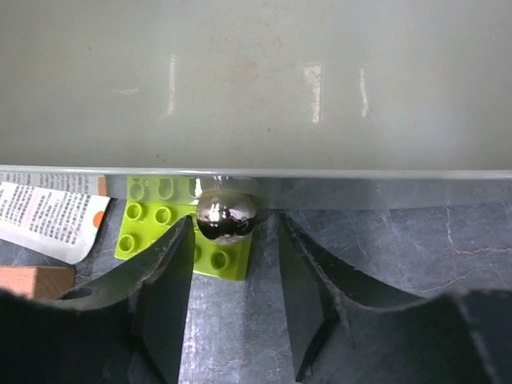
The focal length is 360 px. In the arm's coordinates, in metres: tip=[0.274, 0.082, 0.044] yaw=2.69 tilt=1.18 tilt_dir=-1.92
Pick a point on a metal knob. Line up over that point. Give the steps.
Metal knob: at (225, 215)
Going straight down, the gripper lands at: (235, 224)
Gap right in the image: about 0.001 m
Gap up in the image: about 0.000 m
Image right, in the arm's axes = (cos(yaw), sin(yaw)) = (cos(2.69), sin(2.69)) = (-0.900, 0.436)
Image up, in the arm's axes = (-sin(yaw), cos(yaw)) = (-0.436, -0.900)
Move = gap right * image right + gap up * image up = 0.001 * (-0.900, 0.436) + 0.000 * (-0.436, -0.900) = (-0.001, 0.000) m
Goal = tip + move = (0.274, 0.082) + (-0.001, 0.000) = (0.273, 0.082) m
Distance to move = sqrt((-0.001)^2 + 0.000^2) = 0.001 m
Lined up to begin with (within 0.02 m)? 0.001 < 0.02, so yes
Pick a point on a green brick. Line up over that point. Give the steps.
Green brick: at (145, 225)
Going straight down, the gripper lands at: (235, 224)
Gap right in the image: about -0.050 m
Gap up in the image: about 0.005 m
Image right, in the arm's axes = (cos(yaw), sin(yaw)) = (cos(2.69), sin(2.69)) = (-0.900, 0.436)
Image up, in the arm's axes = (-sin(yaw), cos(yaw)) = (-0.436, -0.900)
Move = gap right * image right + gap up * image up = -0.050 * (-0.900, 0.436) + 0.005 * (-0.436, -0.900) = (0.043, -0.026) m
Goal = tip + move = (0.274, 0.082) + (0.043, -0.026) = (0.317, 0.056) m
Distance to move = sqrt(0.043^2 + (-0.026)^2) = 0.050 m
Lined up to begin with (within 0.02 m)? 0.050 >= 0.02, so no
